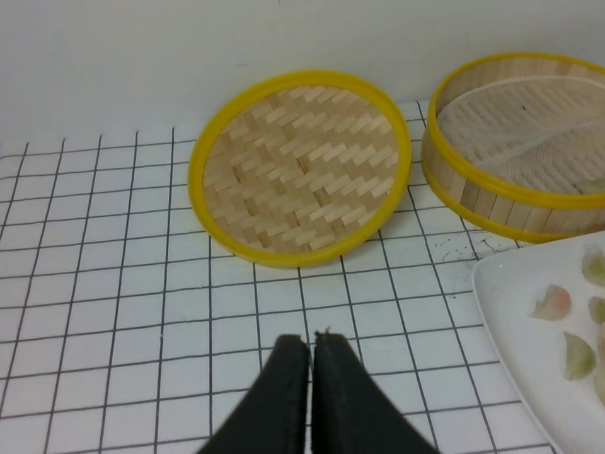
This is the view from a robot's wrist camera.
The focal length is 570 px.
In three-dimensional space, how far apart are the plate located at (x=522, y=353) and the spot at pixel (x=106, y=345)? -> Approximately 39.5 centimetres.
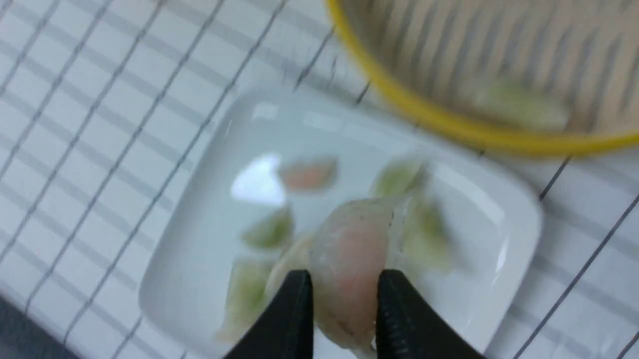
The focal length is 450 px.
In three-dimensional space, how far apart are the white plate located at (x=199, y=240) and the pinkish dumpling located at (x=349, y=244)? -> Approximately 25.3 centimetres.
